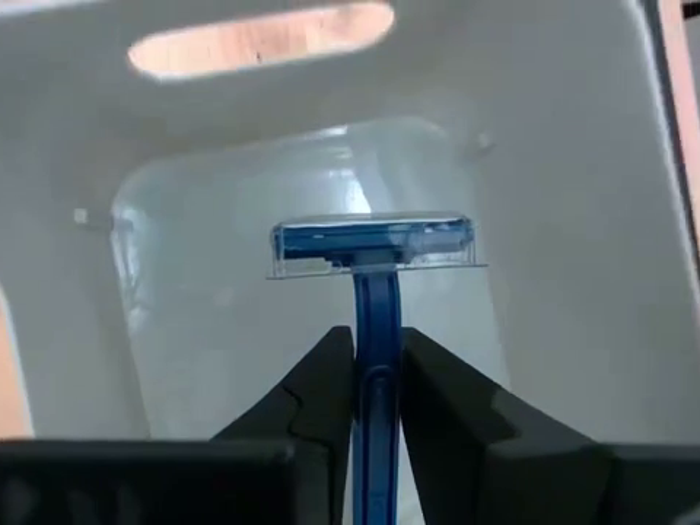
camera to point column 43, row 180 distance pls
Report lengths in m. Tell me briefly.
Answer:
0.114 metres or so.
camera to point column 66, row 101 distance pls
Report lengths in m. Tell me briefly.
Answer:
0.100 metres or so.
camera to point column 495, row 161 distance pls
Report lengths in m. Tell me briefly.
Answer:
0.145 metres or so.
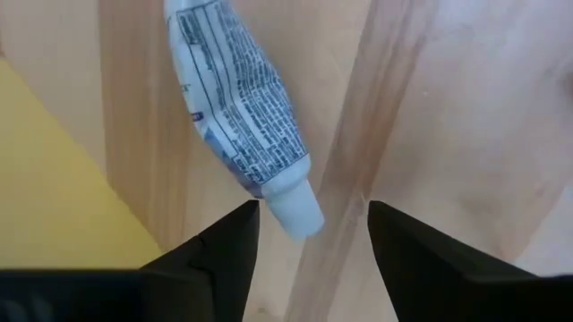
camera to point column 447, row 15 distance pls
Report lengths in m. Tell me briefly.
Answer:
0.091 metres or so.
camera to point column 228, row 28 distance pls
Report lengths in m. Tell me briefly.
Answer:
0.085 metres or so.
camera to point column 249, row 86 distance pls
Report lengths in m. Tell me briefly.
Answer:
0.090 metres or so.
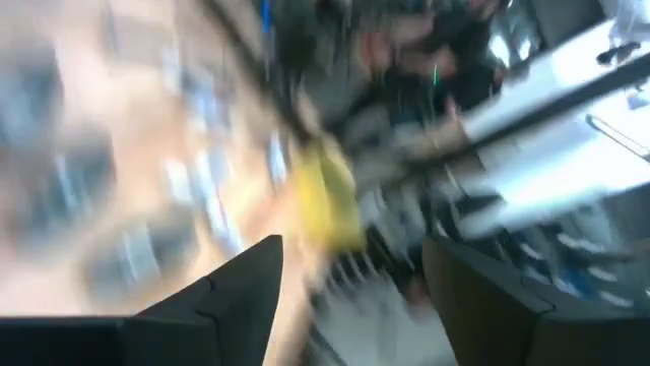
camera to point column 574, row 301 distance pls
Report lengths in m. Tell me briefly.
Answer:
0.063 metres or so.
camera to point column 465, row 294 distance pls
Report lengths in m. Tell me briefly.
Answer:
0.081 metres or so.
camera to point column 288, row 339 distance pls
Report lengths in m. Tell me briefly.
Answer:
0.518 metres or so.
